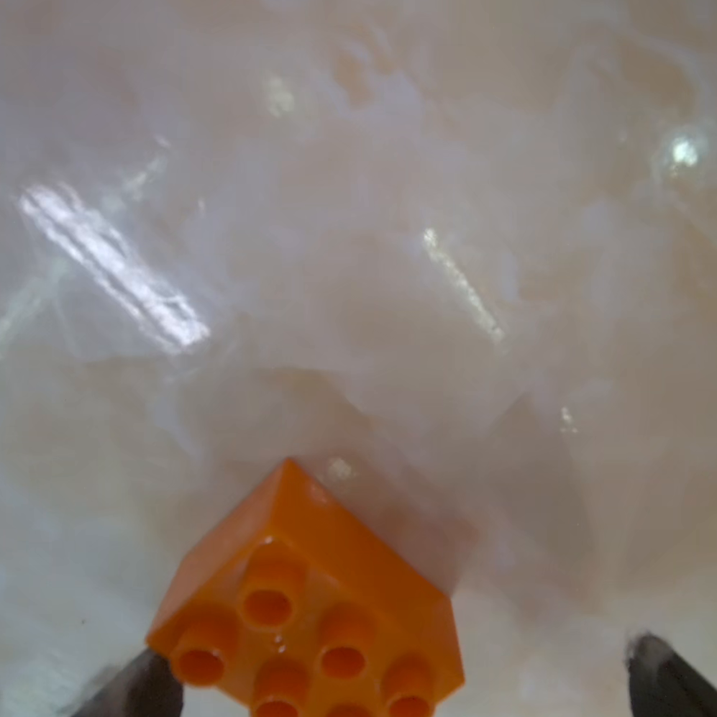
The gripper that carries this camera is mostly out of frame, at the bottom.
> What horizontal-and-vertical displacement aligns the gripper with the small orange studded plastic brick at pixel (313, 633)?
left: 0.6 inches, up: 0.7 inches
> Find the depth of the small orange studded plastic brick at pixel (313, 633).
about 3.2 inches
